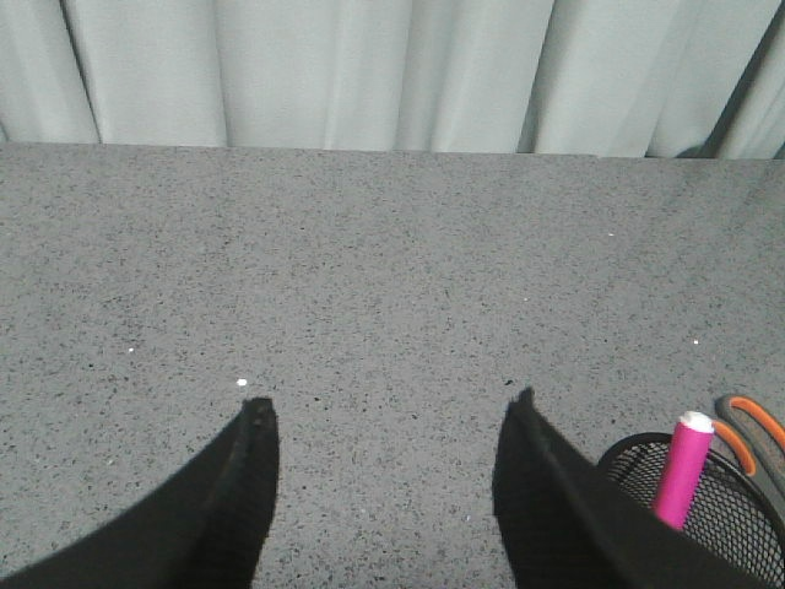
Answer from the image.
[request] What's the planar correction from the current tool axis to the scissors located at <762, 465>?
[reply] It's 0.246 m right and 0.189 m down.
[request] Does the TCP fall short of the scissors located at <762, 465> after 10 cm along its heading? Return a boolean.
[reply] true
